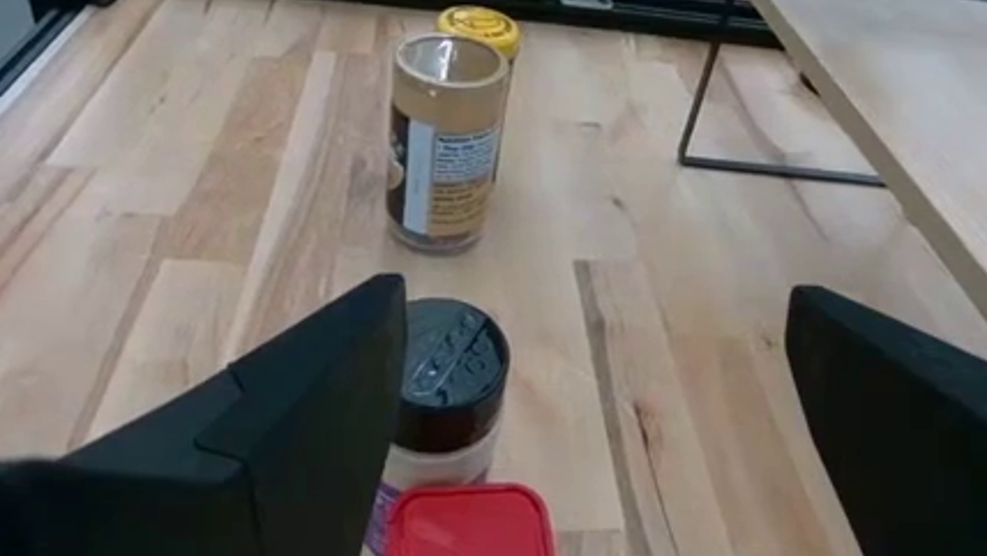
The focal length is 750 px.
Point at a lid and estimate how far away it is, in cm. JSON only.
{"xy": [469, 538], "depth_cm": 21.3}
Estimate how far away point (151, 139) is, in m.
0.471
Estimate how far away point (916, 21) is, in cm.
43.5
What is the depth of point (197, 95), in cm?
51.8
